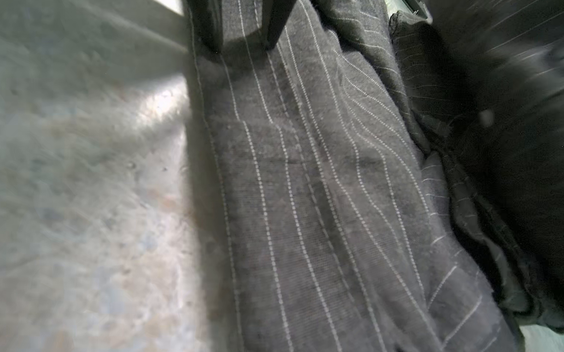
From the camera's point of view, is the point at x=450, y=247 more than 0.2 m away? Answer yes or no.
No.
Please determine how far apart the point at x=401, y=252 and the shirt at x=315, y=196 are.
It comes to 0.04 m.
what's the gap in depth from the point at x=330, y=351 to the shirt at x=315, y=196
The gap is 0.02 m.
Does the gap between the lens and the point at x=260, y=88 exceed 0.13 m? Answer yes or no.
No.
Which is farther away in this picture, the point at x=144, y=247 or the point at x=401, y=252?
The point at x=401, y=252 is more distant.
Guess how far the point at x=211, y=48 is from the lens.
The camera is 0.09 m from the point at x=211, y=48.
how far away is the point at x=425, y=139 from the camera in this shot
I'd estimate 0.18 m.
